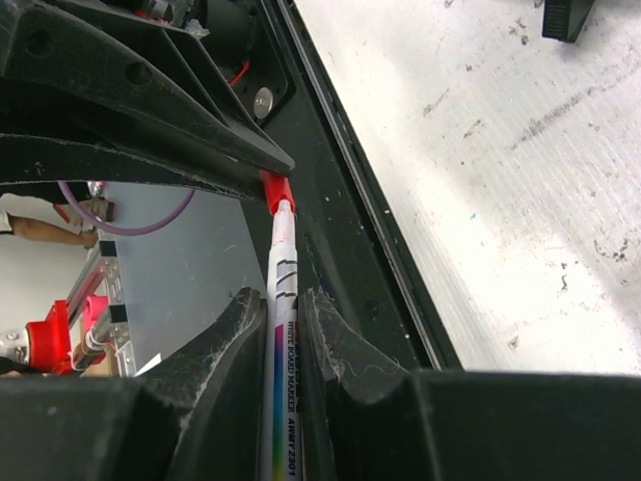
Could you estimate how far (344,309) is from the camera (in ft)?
1.18

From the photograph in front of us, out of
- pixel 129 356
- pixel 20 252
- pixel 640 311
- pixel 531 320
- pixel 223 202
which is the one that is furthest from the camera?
pixel 20 252

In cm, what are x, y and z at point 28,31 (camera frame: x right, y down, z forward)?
(-7.8, -5.6, 11.5)

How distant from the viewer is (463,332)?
0.935 ft

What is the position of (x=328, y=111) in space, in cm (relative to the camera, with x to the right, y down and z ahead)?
(0.6, -10.8, 37.9)

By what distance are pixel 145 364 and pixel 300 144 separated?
44.2 cm

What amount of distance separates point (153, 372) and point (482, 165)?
0.25m

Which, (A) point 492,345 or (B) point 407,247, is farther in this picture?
(B) point 407,247

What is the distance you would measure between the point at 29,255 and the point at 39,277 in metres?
0.14

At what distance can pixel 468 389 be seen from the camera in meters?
0.03

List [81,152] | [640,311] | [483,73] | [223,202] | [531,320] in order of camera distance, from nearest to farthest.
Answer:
[81,152] < [640,311] < [531,320] < [483,73] < [223,202]

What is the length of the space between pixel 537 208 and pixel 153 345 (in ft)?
1.80

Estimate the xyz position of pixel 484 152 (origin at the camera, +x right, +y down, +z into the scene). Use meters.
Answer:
(0.098, -0.053, 0.277)

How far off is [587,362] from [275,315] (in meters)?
0.18

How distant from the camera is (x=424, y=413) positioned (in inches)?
1.22

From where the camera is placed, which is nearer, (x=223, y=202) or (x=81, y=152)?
(x=81, y=152)

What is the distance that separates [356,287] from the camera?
0.35m

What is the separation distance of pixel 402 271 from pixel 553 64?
153mm

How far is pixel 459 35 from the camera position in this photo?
0.29 metres

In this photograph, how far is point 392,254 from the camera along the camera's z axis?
1.076 ft

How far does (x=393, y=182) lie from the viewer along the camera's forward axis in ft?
1.08

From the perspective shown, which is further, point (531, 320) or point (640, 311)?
point (531, 320)

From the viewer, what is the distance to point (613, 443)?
0.03 metres
